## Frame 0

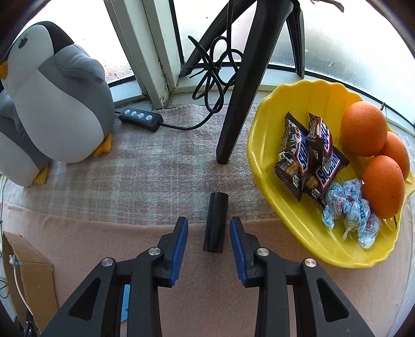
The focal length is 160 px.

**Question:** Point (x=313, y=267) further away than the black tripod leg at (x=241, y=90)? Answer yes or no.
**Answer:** No

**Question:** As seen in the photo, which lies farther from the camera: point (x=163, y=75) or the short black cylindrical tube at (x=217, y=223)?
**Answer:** point (x=163, y=75)

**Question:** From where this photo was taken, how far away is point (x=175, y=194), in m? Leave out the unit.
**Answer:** 0.153

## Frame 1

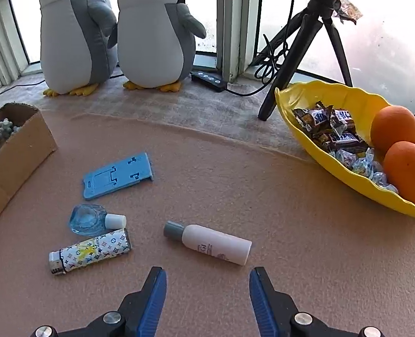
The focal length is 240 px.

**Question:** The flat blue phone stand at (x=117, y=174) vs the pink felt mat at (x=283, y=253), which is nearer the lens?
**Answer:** pink felt mat

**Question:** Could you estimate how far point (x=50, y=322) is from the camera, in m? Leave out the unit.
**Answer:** 0.140

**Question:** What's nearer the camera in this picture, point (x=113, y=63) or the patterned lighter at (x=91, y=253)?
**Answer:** patterned lighter at (x=91, y=253)

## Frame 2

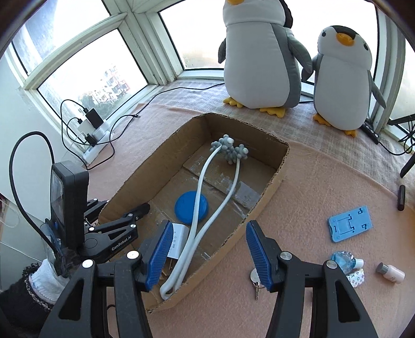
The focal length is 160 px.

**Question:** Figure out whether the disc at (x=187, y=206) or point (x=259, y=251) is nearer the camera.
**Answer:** point (x=259, y=251)

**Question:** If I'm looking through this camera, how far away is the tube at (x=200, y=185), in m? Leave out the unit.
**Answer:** 0.202

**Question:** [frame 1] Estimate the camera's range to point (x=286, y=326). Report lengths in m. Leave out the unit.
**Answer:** 0.064

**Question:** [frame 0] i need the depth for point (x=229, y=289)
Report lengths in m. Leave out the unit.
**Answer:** 0.118

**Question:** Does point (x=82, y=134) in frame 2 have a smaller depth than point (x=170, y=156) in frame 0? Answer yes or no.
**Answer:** No

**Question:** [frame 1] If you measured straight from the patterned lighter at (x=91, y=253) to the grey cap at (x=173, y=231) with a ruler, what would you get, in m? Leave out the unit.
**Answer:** 0.076

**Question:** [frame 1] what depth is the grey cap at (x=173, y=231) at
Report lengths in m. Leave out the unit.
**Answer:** 0.189

